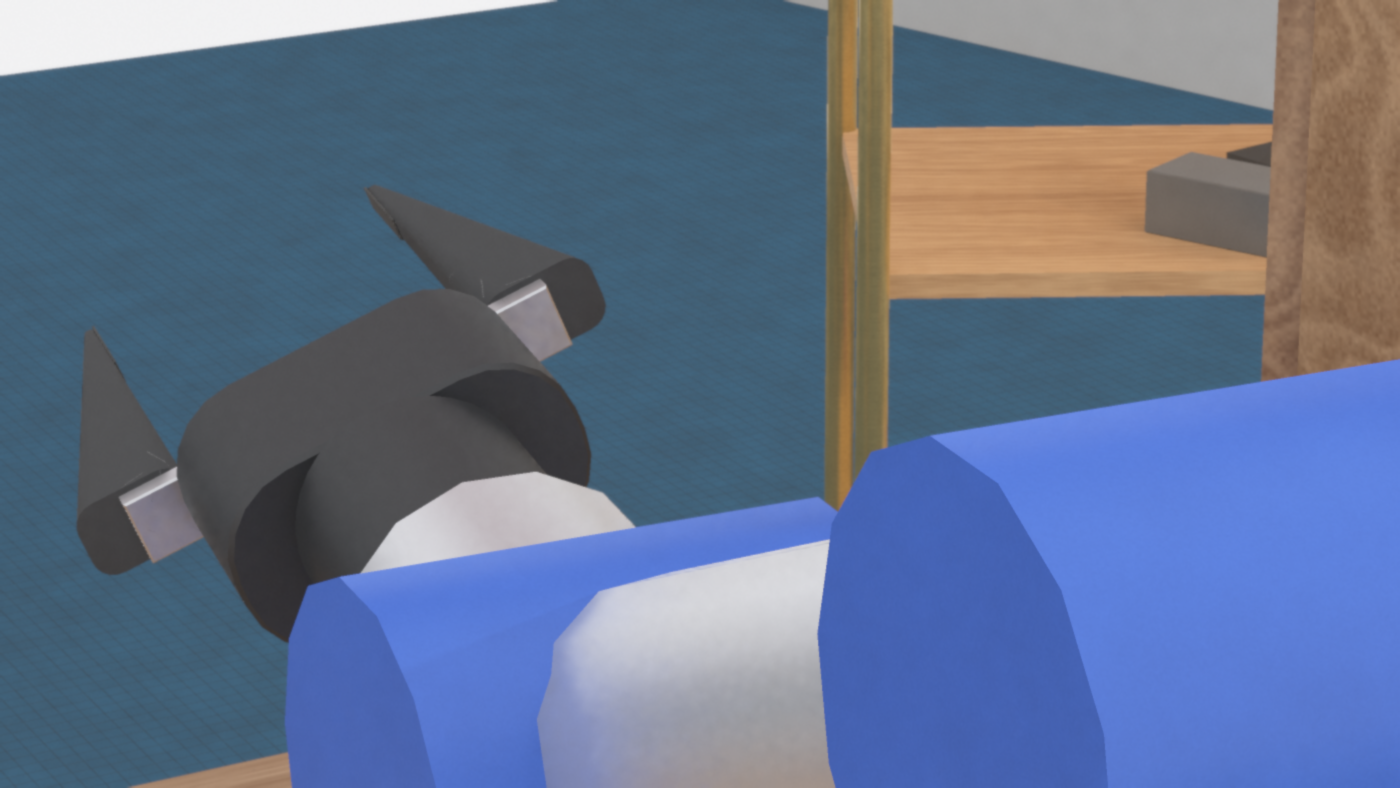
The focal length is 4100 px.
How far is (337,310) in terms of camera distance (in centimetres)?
438.5

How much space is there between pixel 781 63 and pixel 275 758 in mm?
4144

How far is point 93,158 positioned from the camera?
4.935 m

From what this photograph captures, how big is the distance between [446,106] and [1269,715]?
4610mm

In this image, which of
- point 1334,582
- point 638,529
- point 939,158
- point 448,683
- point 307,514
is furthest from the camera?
point 939,158

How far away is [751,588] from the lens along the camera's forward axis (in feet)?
2.347

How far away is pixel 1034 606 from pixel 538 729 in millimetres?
200

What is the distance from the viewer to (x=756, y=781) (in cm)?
68.9

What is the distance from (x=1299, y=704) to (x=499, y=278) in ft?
1.472

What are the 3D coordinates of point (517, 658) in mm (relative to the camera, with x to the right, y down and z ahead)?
(-34, 49, 766)

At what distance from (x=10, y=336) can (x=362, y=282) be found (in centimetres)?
39.9

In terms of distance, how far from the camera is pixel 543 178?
4850 millimetres

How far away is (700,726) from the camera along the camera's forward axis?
0.706m

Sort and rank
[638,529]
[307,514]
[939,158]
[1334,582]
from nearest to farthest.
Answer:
1. [1334,582]
2. [638,529]
3. [307,514]
4. [939,158]

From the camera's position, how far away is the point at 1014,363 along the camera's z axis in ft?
13.829

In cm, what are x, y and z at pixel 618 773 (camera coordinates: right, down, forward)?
(-1.5, 6.8, 73.2)

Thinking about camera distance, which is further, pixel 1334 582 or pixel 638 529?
pixel 638 529

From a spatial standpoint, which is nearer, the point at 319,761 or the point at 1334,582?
the point at 1334,582

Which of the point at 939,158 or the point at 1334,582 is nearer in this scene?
the point at 1334,582

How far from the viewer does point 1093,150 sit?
236.0 cm

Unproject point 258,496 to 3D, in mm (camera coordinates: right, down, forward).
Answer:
(-99, 23, 922)

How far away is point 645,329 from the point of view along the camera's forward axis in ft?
14.180

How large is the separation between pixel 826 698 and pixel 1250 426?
8.7cm
